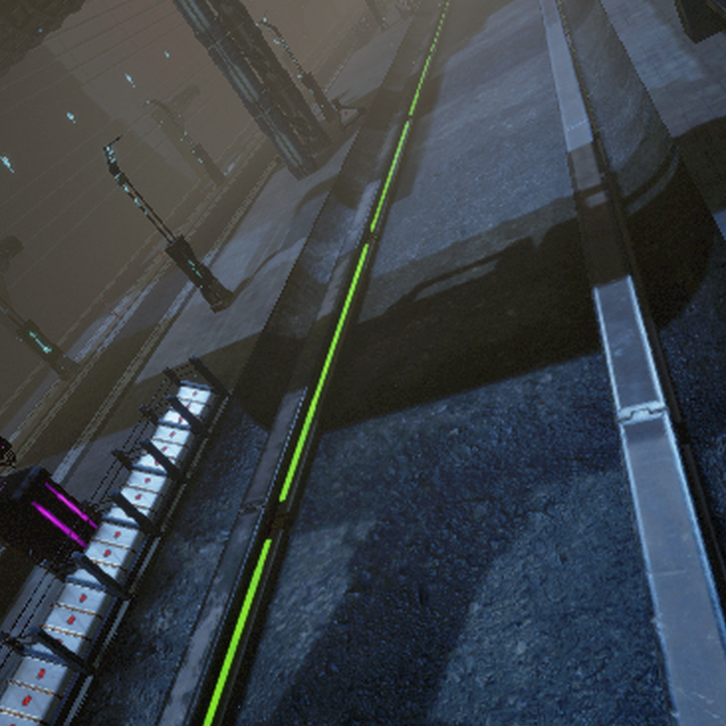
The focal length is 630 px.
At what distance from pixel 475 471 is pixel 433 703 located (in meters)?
3.39

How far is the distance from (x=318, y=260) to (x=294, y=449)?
25.5 feet

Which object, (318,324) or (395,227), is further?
(395,227)

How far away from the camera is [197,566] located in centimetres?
1175

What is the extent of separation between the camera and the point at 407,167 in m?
22.6

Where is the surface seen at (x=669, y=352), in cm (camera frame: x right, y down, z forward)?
(460, -22, 987)

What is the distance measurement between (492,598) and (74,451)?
1278 cm

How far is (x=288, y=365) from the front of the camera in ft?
51.4

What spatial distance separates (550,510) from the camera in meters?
9.11

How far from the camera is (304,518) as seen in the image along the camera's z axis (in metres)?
11.8

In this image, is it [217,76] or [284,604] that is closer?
[284,604]

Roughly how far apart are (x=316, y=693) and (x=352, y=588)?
4.90ft

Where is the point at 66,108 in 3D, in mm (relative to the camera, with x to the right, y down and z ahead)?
(-15902, -13682, 31905)

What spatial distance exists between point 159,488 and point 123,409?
577 cm

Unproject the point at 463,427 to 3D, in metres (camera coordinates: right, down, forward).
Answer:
(1.70, 1.05, 11.22)

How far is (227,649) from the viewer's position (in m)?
10.1

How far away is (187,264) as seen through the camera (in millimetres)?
18000

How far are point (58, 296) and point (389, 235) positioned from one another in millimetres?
17744

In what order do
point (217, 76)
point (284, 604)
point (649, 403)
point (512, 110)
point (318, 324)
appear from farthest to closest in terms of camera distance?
point (217, 76) > point (512, 110) > point (318, 324) > point (284, 604) > point (649, 403)

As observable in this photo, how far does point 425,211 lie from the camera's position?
1882cm

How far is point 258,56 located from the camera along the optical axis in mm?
23511

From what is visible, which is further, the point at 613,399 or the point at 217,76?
the point at 217,76

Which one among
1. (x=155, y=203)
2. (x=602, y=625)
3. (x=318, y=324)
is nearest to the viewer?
(x=602, y=625)
